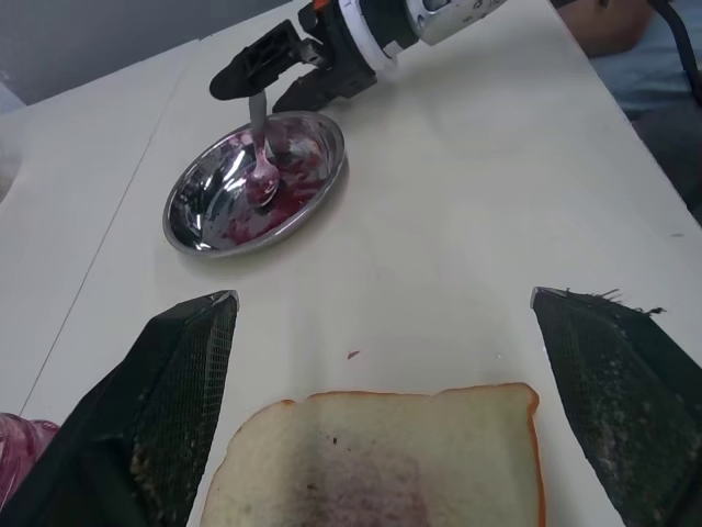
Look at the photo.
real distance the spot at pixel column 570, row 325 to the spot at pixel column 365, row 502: 12 centimetres
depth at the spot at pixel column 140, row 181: 42 centimetres
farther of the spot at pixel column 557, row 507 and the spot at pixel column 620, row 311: The spot at pixel column 557, row 507
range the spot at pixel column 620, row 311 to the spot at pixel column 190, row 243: 27 centimetres
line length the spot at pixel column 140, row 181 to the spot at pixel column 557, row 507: 42 centimetres
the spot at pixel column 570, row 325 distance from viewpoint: 9 centimetres
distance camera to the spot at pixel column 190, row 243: 30 centimetres
